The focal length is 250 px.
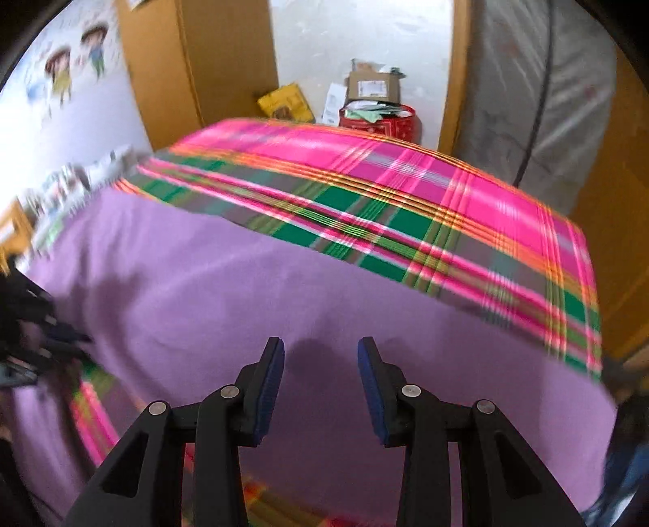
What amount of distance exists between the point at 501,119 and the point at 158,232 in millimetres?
1440

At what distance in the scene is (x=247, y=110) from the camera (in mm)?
1082

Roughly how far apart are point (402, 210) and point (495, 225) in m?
0.107

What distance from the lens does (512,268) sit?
18.3 cm

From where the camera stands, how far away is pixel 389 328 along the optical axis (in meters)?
0.150

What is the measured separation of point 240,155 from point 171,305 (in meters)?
0.267

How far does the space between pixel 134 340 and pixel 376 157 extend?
0.338 metres

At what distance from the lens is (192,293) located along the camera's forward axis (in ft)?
0.563

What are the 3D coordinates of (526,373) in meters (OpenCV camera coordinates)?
(0.141, 0.066, 0.122)

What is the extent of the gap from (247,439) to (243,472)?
73 millimetres

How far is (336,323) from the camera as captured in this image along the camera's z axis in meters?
0.153

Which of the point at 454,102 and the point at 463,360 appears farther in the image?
the point at 454,102

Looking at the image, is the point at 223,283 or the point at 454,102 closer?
the point at 223,283

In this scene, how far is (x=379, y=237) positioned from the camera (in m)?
0.211

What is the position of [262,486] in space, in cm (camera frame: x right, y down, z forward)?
(-3.4, 11.5, 9.9)

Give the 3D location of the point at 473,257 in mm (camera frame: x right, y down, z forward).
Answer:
(132, -18, 193)

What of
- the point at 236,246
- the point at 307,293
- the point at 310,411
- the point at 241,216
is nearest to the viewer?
the point at 310,411

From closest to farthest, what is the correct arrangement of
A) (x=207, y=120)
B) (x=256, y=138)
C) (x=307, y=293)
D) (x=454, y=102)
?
(x=307, y=293)
(x=256, y=138)
(x=454, y=102)
(x=207, y=120)

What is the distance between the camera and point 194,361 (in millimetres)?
141

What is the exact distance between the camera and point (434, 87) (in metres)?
0.751

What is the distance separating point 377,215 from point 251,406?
202mm

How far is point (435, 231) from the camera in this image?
21.4 cm

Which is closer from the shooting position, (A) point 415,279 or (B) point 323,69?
(A) point 415,279
